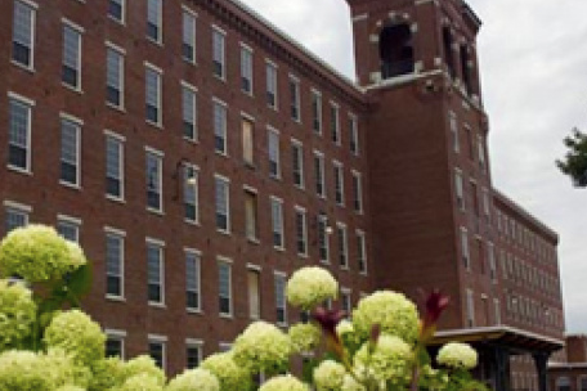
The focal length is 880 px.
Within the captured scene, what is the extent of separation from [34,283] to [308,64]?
4463cm

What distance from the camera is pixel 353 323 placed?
3.43 meters

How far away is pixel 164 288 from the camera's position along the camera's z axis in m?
33.5

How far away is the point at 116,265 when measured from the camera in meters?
31.3

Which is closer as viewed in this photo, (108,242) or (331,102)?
(108,242)

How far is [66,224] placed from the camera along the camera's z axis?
2906 cm

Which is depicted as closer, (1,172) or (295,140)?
(1,172)

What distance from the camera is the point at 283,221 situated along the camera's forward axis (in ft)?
141

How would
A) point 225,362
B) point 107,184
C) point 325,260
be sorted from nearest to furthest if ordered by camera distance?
1. point 225,362
2. point 107,184
3. point 325,260

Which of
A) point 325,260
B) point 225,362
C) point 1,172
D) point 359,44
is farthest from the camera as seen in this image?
point 359,44

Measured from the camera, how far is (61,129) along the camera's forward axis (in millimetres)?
29580

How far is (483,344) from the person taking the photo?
4548cm

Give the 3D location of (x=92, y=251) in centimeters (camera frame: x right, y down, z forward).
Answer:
(-675, 188, 2954)

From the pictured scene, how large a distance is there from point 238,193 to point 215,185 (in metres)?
2.00

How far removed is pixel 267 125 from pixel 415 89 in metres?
12.1

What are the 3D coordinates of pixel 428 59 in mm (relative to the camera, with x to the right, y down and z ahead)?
(7756, -7840, 51055)

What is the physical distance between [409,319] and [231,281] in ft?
115

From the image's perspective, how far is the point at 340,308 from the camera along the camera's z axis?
315 cm

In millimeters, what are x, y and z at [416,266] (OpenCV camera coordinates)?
(6890, 3997, 50107)

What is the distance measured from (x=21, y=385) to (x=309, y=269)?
63.5 inches

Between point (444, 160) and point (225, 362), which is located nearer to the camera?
point (225, 362)

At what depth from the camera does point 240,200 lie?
39635 mm

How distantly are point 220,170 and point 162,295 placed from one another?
721cm
